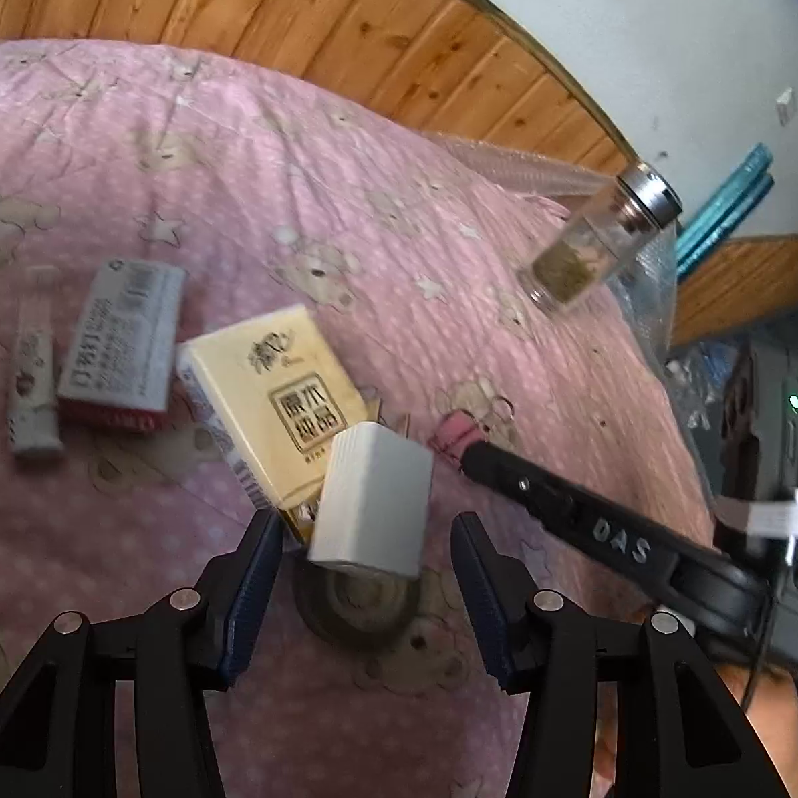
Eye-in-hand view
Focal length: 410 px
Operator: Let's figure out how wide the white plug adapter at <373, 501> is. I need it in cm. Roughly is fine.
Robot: 3 cm
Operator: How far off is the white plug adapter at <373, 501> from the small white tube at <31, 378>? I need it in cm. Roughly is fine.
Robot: 12 cm
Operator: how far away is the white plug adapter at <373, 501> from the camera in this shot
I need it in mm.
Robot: 119 mm
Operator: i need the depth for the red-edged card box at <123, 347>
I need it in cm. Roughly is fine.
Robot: 12 cm
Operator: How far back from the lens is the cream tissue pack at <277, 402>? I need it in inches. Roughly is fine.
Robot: 5 in
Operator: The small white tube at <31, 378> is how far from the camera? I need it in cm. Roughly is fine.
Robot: 10 cm
